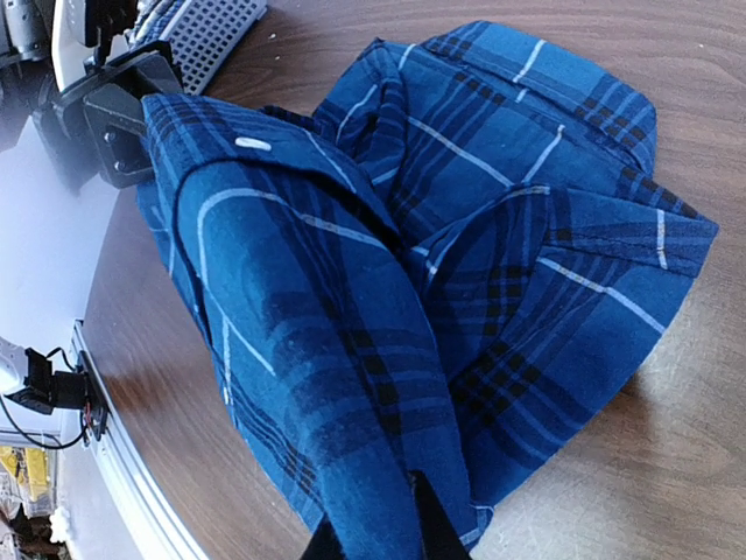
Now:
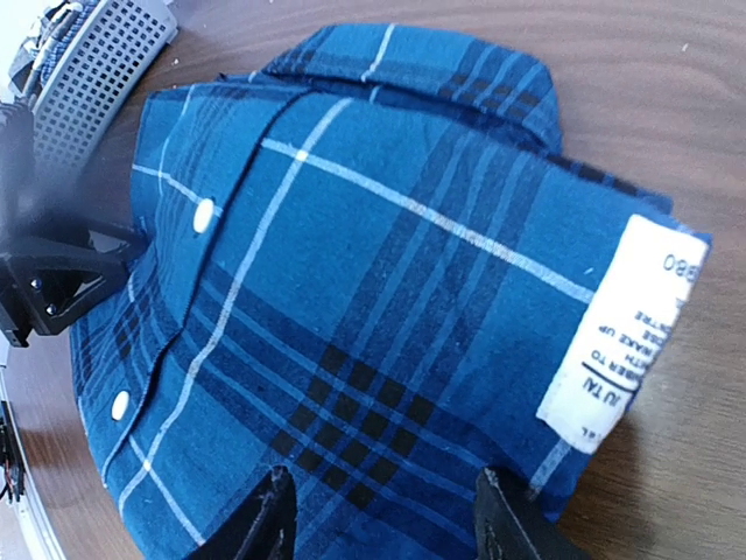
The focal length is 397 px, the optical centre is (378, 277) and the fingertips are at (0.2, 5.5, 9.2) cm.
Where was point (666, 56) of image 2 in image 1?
[687, 51]
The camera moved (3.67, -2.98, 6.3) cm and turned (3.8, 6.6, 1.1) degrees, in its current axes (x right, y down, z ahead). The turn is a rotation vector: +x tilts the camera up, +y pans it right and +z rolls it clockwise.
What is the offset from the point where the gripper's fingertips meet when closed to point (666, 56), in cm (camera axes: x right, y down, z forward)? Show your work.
Same point in image 1: (687, 51)
Lens distortion: too large to triangulate
Estimated depth ~ 11.1 cm
Right of the camera ~ 11.4 cm
Down from the camera ~ -8.8 cm
From the fingertips = (right, down, depth) - fingertips = (11.4, -8.8, 11.1) - (0.2, 5.5, 9.2) = (11.2, -14.3, 1.9) cm
Between the fingers? no
